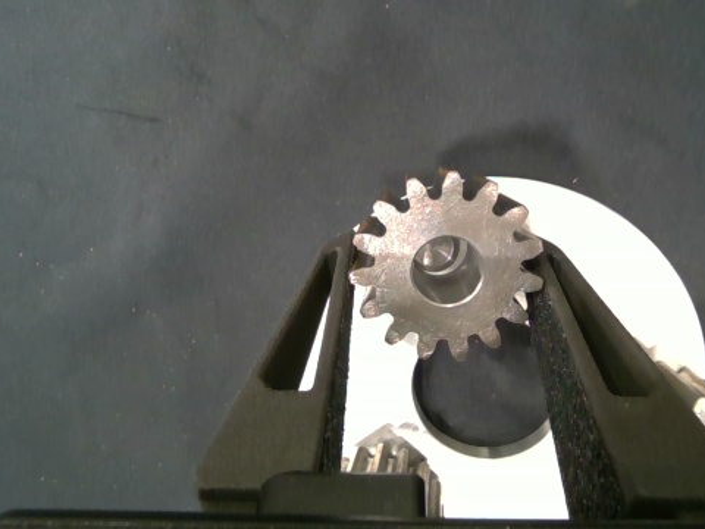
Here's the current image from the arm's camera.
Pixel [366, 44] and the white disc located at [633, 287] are 114 mm apart.
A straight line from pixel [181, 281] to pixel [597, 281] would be 140 mm long.
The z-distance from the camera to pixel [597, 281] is 143 mm.
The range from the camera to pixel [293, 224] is 163 mm.
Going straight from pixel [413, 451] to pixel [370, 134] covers 108 mm.
